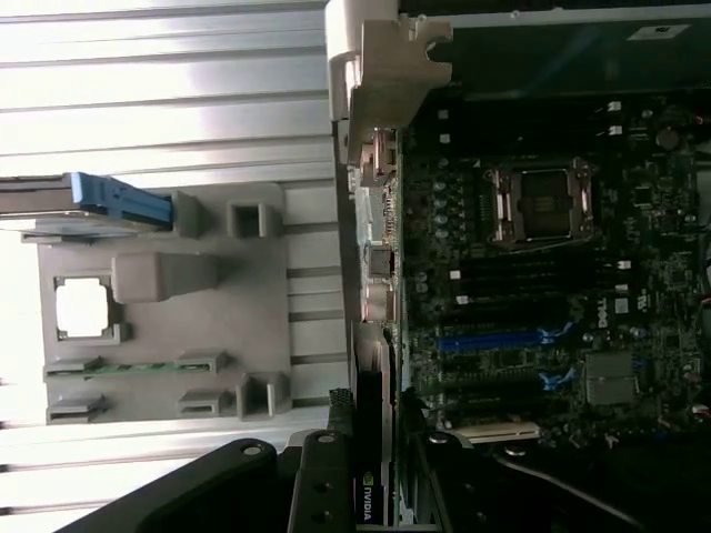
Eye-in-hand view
From this photo, how wide is the CPU socket? Roughly is fine.
Answer: 0.08 m
How far is it from the CPU socket at (544,199) over to the motherboard at (551,261)? Roughly is fine.
Answer: 0.06 m
